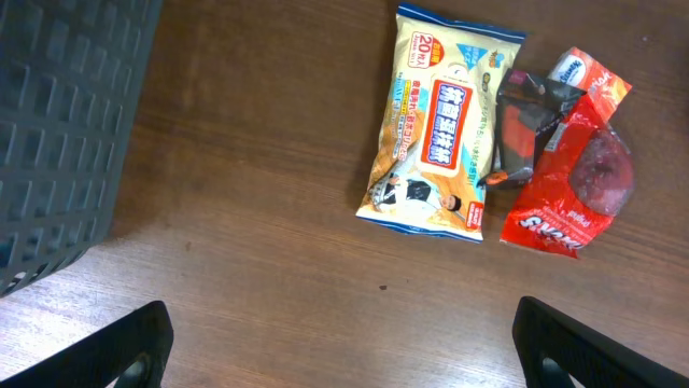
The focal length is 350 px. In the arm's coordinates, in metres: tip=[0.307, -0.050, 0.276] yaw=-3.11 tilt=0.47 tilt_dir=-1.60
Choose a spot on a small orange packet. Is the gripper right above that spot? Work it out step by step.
Small orange packet: at (579, 71)
Where the gripper would land: (336, 228)
Offset right in the image: about 0.248 m
Offset up in the image: about 0.166 m
Image right, in the arm's axes = (cos(yaw), sin(yaw)) = (cos(-3.11), sin(-3.11)) = (-1.000, -0.032)
Image up, in the arm's axes = (-sin(yaw), cos(yaw)) = (0.032, -1.000)
Move = offset right * image right + offset up * image up = 0.248 * (-1.000, -0.032) + 0.166 * (0.032, -1.000) = (-0.243, -0.174) m
New position = tip + move = (0.307, -0.050) + (-0.243, -0.174) = (0.064, -0.224) m
Distance to move = sqrt((-0.243)^2 + (-0.174)^2) = 0.299 m
Lined up (within 0.02 m)? 0.299 >= 0.02, so no
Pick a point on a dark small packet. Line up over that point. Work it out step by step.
Dark small packet: at (536, 100)
Where the gripper would land: (336, 228)
Offset right in the image: about 0.204 m
Offset up in the image: about 0.137 m
Image right, in the arm's axes = (cos(yaw), sin(yaw)) = (cos(-3.11), sin(-3.11)) = (-1.000, -0.032)
Image up, in the arm's axes = (-sin(yaw), cos(yaw)) = (0.032, -1.000)
Move = offset right * image right + offset up * image up = 0.204 * (-1.000, -0.032) + 0.137 * (0.032, -1.000) = (-0.200, -0.144) m
New position = tip + move = (0.307, -0.050) + (-0.200, -0.144) = (0.107, -0.194) m
Distance to move = sqrt((-0.200)^2 + (-0.144)^2) = 0.246 m
Lined up before moving (within 0.02 m)? 0.246 >= 0.02, so no
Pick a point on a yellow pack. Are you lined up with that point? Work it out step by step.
Yellow pack: at (424, 198)
Where the gripper would land: (336, 228)
Offset right in the image: about 0.087 m
Offset up in the image: about 0.034 m
Image right, in the arm's axes = (cos(yaw), sin(yaw)) = (cos(-3.11), sin(-3.11)) = (-1.000, -0.032)
Image up, in the arm's axes = (-sin(yaw), cos(yaw)) = (0.032, -1.000)
Move = offset right * image right + offset up * image up = 0.087 * (-1.000, -0.032) + 0.034 * (0.032, -1.000) = (-0.086, -0.037) m
New position = tip + move = (0.307, -0.050) + (-0.086, -0.037) = (0.221, -0.087) m
Distance to move = sqrt((-0.086)^2 + (-0.037)^2) = 0.094 m
Lined up (within 0.02 m)? 0.094 >= 0.02, so no
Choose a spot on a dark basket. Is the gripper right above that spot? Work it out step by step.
Dark basket: at (75, 42)
Where the gripper would land: (336, 228)
Offset right in the image: about -0.191 m
Offset up in the image: about 0.144 m
Image right, in the arm's axes = (cos(yaw), sin(yaw)) = (cos(-3.11), sin(-3.11)) = (-1.000, -0.032)
Image up, in the arm's axes = (-sin(yaw), cos(yaw)) = (0.032, -1.000)
Move = offset right * image right + offset up * image up = -0.191 * (-1.000, -0.032) + 0.144 * (0.032, -1.000) = (0.196, -0.138) m
New position = tip + move = (0.307, -0.050) + (0.196, -0.138) = (0.503, -0.188) m
Distance to move = sqrt(0.196^2 + (-0.138)^2) = 0.240 m
Lined up (within 0.02 m)? 0.240 >= 0.02, so no
